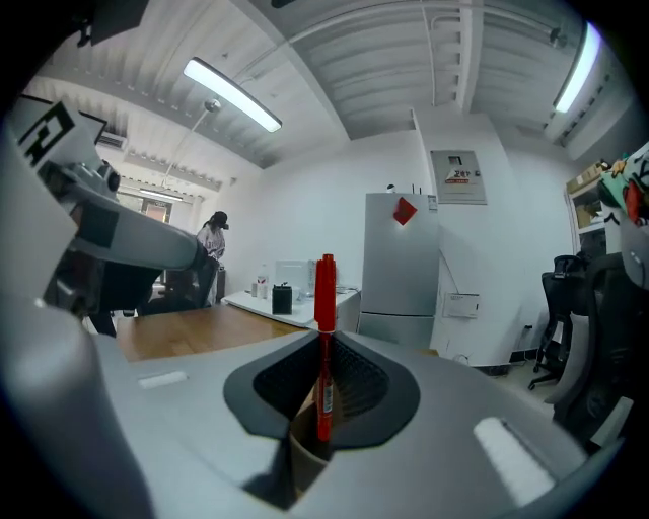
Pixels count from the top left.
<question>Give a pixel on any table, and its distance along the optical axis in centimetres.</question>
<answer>(194,329), 42.9 centimetres</answer>
